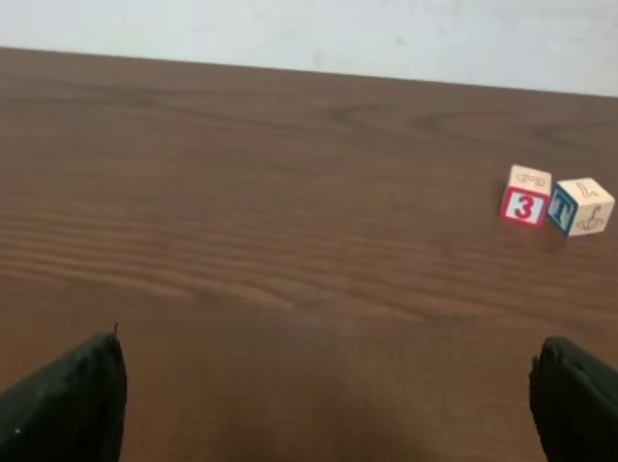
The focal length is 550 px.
[request] For my lab report, what is the width of the red-faced cube at <527, 180> in mm? Leave out the unit.
[reply] 28
